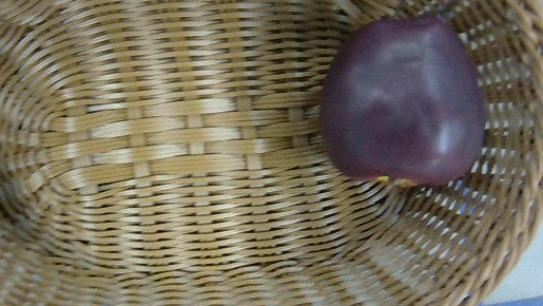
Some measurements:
In the picture, would the basket located at (96, 156) be moved right or left to get to the maroon apple?

Right

is the maroon apple less than 50 mm across
Return a boolean.

False

